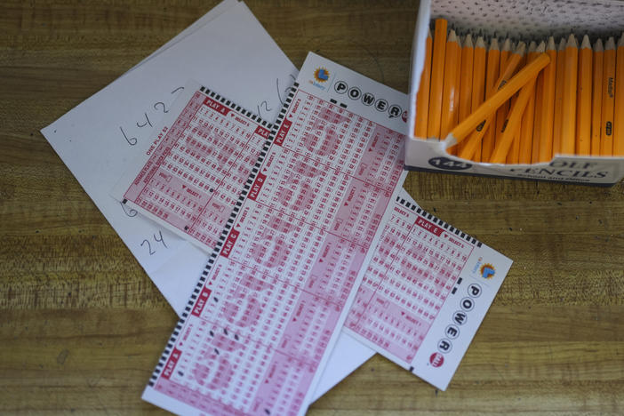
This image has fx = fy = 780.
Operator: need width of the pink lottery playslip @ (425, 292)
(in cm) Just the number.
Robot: 7.8
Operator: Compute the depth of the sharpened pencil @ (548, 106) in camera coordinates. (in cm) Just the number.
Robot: 45.7
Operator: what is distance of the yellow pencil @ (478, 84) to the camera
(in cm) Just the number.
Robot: 46.6
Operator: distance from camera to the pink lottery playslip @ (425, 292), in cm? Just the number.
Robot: 47.0
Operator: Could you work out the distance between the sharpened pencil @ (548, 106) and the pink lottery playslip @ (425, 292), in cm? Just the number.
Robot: 13.2
